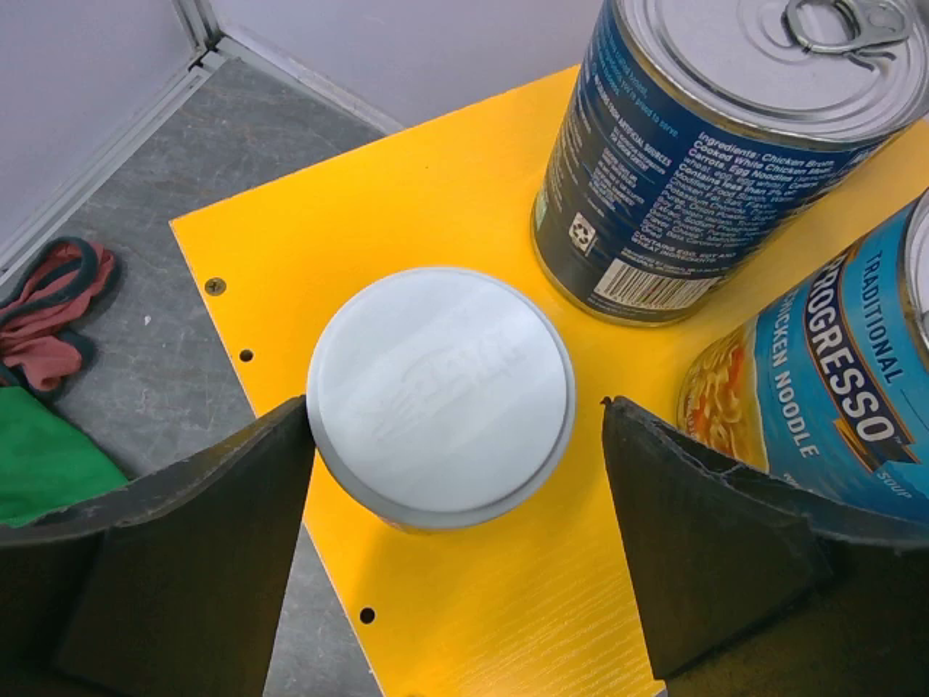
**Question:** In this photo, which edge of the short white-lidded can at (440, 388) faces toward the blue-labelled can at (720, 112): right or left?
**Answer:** right

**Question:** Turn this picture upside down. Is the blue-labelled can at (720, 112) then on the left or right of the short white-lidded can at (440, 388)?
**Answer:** left

